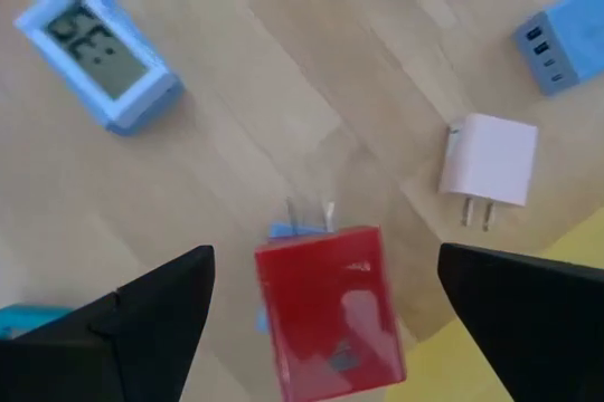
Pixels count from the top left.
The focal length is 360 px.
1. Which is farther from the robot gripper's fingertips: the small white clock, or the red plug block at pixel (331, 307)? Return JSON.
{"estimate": "small white clock"}
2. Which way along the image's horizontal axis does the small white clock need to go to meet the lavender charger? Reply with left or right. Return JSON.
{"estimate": "right"}
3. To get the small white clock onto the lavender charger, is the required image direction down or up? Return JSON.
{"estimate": "down"}
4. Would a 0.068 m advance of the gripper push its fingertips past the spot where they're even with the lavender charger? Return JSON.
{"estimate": false}
